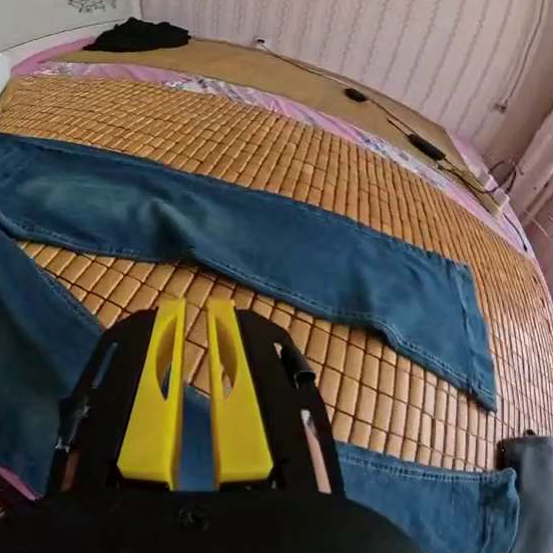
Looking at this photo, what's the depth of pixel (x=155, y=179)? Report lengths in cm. 42.6 centimeters.
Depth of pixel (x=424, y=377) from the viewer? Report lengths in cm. 36.7 centimeters.
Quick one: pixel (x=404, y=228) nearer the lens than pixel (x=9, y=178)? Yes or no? No.
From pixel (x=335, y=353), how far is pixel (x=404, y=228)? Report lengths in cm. 36.1 centimeters.
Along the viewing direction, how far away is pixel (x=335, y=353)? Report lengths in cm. 34.1 centimeters.
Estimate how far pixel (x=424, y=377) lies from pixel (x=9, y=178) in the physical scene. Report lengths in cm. 75.0 centimeters.
